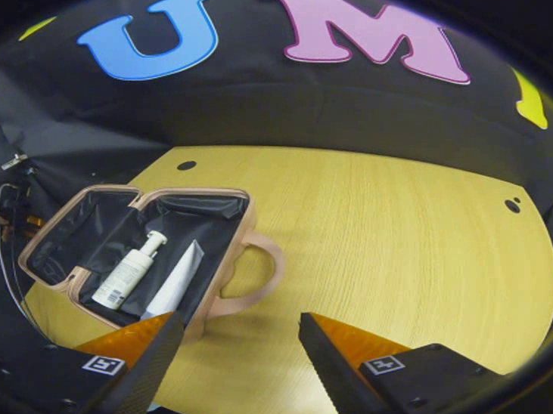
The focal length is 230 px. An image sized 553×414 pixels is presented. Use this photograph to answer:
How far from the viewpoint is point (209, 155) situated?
615 millimetres

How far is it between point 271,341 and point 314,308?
77mm

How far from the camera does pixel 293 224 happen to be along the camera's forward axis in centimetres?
39.9

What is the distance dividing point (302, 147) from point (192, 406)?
2.194 ft

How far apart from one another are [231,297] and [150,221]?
0.229 metres

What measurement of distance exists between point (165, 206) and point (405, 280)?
1.499 ft

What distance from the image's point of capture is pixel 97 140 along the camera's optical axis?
495 mm

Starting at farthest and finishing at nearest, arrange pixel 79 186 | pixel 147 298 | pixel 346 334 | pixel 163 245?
1. pixel 79 186
2. pixel 163 245
3. pixel 147 298
4. pixel 346 334

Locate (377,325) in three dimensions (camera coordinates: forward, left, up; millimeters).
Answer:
(250, -152, -174)

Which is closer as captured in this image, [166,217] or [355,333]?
[355,333]

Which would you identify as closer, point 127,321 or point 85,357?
point 85,357

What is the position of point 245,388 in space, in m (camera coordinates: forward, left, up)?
(0.188, 0.024, -0.246)

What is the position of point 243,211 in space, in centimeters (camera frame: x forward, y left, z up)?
(37.6, 5.3, -0.8)

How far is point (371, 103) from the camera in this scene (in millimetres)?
416

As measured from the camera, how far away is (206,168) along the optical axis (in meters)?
0.563

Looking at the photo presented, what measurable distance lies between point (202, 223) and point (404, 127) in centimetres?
52.4

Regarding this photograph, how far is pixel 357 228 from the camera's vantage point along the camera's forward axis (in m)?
0.387

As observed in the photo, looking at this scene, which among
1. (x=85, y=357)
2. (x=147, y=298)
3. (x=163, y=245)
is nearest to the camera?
(x=85, y=357)

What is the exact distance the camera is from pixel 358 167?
1.739 feet

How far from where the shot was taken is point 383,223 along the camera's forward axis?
0.393 metres

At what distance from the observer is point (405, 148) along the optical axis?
0.496 metres

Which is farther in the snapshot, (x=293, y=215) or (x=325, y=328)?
(x=293, y=215)

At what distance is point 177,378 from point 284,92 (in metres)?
0.625
